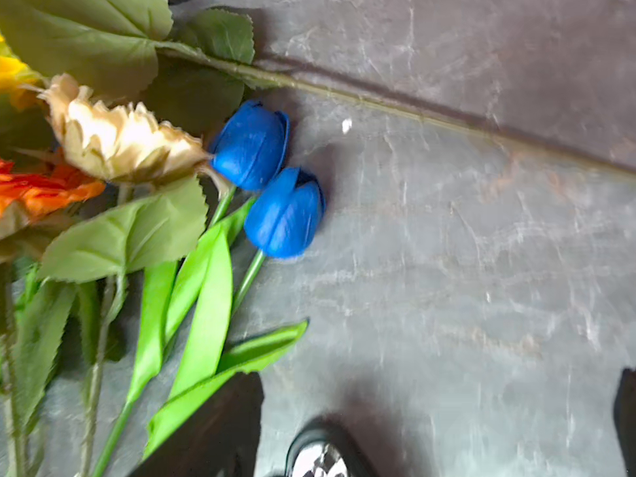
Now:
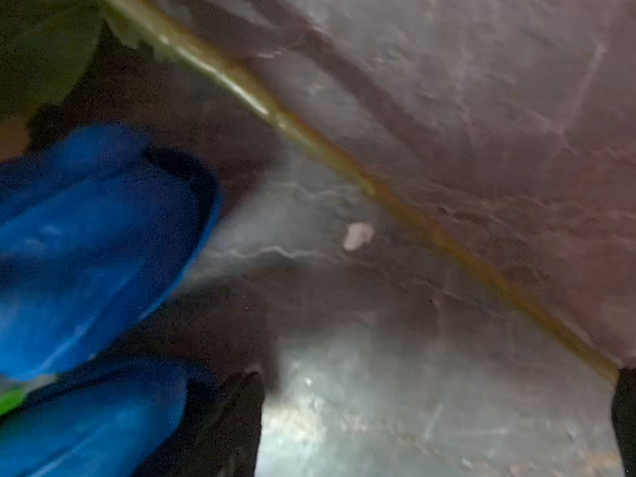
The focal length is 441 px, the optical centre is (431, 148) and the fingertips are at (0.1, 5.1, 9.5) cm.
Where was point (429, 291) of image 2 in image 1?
[381, 136]
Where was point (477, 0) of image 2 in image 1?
[359, 21]
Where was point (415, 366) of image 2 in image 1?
[387, 170]
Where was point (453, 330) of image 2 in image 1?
[398, 148]
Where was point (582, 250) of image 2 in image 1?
[439, 89]
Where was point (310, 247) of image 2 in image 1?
[331, 137]
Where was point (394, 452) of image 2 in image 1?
[393, 213]
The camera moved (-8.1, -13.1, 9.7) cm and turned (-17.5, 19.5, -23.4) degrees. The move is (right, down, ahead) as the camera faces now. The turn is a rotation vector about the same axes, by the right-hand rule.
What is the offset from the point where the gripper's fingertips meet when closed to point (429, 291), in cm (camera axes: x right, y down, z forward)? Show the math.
In image 1: (381, 136)
Lens distortion: small
With the camera's turn undone = (381, 136) rotated by (17.5, -19.5, 23.4) degrees = (252, -68)
Parallax in y = -68 - 291 = -359 px
Pixels from centre = -68 - 148 = -216 px
Depth = (focal length * move down - pixels from centre * move ahead) / parallax = (441 * (-13.1) - (-216) * 9.7) / (-359) = (-5777.1 - (-2095.2)) / (-359) = -3681.9 / (-359) = 10.3 cm
Right of the camera ≈ -0.1 cm
Down from the camera ≈ 3.1 cm
From the fingertips = (right, down, depth) - fingertips = (-0.1, 3.1, 10.3) - (0.1, 5.1, 9.5) = (-0.2, -2.0, 0.8) cm
Between the fingers? no
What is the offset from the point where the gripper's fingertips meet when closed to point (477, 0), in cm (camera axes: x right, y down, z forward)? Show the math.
In image 1: (359, 21)
Lens distortion: small
With the camera's turn undone = (359, 21) rotated by (17.5, -19.5, 23.4) degrees = (274, -228)
Parallax in y = -228 - 0 = -228 px
Pixels from centre = -228 - 148 = -376 px
Depth = (focal length * move down - pixels from centre * move ahead) / parallax = (441 * (-13.1) - (-376) * 9.7) / (-228) = (-5777.1 - (-3647.2)) / (-228) = -2129.9 / (-228) = 9.3 cm
Right of the camera ≈ 1.0 cm
Down from the camera ≈ -2.9 cm
From the fingertips = (right, down, depth) - fingertips = (1.0, -2.9, 9.3) - (0.1, 5.1, 9.5) = (0.9, -8.0, -0.2) cm
Between the fingers? no
